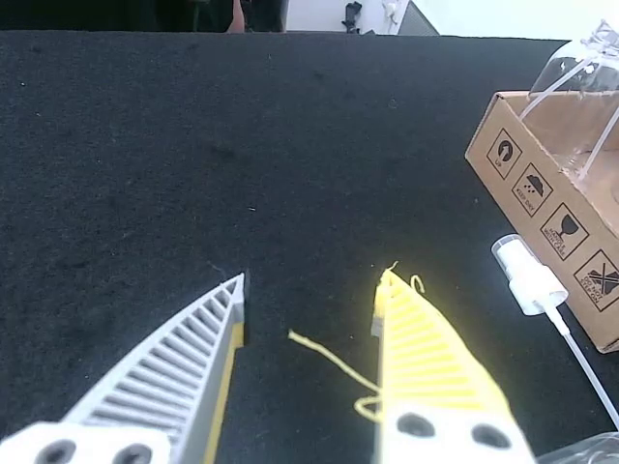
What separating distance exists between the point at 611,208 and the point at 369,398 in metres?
0.235

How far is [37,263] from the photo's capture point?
0.231m

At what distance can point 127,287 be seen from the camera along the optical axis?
22.6 centimetres

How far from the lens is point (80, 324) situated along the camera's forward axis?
211mm

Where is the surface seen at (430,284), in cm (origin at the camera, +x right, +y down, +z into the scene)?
(7.5, 3.2, 25.0)

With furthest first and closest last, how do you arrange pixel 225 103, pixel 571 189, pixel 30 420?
1. pixel 225 103
2. pixel 571 189
3. pixel 30 420

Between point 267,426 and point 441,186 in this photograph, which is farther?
point 441,186

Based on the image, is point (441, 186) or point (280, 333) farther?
point (441, 186)

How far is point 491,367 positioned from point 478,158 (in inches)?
6.13

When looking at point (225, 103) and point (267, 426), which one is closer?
point (267, 426)

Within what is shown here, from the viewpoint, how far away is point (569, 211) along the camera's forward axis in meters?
0.248

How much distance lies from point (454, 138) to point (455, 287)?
146mm

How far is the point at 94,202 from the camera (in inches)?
10.32

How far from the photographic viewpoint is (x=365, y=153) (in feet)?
1.056

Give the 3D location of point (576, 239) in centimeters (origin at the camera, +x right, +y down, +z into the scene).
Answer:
(15.4, 0.6, 24.5)

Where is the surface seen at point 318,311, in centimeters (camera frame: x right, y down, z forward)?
(1.1, 4.4, 23.0)

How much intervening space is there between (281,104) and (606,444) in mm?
291

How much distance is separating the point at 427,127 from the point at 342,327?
7.88 inches

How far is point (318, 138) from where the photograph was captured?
0.327 metres

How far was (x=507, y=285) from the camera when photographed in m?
0.256

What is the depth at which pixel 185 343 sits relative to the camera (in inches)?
3.93

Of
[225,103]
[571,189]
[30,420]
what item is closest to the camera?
[30,420]
